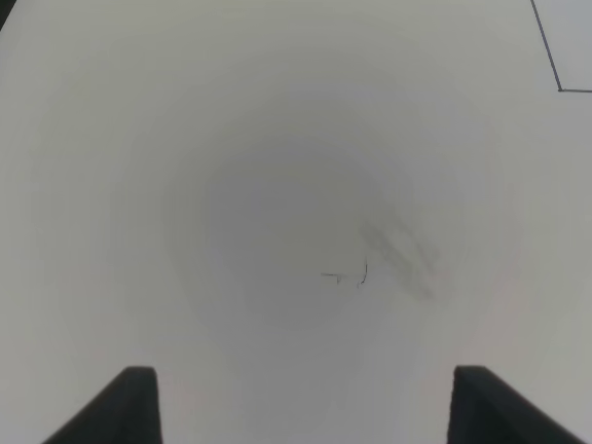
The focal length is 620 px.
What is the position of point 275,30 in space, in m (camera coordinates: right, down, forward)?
(-0.017, -0.162, 0.532)

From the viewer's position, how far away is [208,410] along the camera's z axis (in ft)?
1.147

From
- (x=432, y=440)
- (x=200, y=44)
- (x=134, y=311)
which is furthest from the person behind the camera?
(x=200, y=44)

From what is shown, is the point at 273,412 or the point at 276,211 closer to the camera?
the point at 273,412

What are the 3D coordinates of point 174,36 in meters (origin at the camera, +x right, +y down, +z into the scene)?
(-0.103, -0.156, 0.529)

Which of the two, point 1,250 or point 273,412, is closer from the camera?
point 273,412

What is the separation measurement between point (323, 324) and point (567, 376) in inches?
5.56

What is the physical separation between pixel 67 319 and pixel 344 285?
17.2cm

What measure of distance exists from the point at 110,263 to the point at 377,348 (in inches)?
7.02

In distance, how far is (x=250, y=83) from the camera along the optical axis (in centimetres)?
49.7

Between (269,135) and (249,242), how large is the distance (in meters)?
0.095

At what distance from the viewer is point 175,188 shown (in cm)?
43.8

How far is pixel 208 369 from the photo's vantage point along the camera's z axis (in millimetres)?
363

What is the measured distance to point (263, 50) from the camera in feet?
1.700

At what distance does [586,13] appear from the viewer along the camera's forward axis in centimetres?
53.6

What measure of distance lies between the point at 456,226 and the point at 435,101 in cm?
11.6

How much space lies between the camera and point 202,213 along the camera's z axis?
1.397 feet

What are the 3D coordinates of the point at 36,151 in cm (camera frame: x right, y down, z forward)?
(-19.0, -5.1, 45.8)

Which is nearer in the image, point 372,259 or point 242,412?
point 242,412

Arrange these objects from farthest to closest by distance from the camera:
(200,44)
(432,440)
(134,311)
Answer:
(200,44) > (134,311) > (432,440)

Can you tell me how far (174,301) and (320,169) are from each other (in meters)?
0.141

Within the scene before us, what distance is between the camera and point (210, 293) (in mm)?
391

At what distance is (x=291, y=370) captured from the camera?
0.362m
